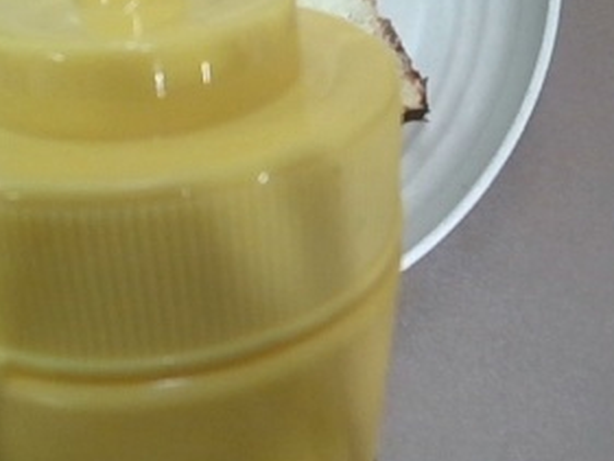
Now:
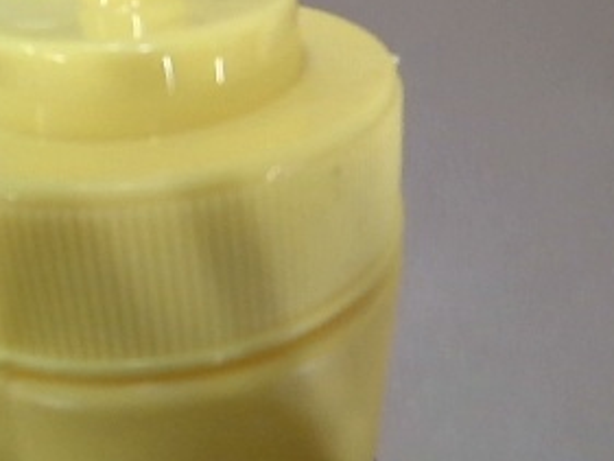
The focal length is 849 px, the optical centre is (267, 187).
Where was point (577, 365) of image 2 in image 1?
out of view
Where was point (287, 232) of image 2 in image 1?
moved
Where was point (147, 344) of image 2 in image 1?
moved
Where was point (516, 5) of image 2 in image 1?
out of view
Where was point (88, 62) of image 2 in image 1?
moved
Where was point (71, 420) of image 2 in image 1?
moved
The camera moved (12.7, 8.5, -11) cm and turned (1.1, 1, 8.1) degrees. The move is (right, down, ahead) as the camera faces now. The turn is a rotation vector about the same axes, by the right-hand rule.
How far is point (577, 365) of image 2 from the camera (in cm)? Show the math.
Same point in image 1: out of view, so can't triangulate
Depth: about 35.8 cm
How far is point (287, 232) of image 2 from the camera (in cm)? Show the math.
Same point in image 1: it moved, so can't triangulate
Depth: about 8.4 cm
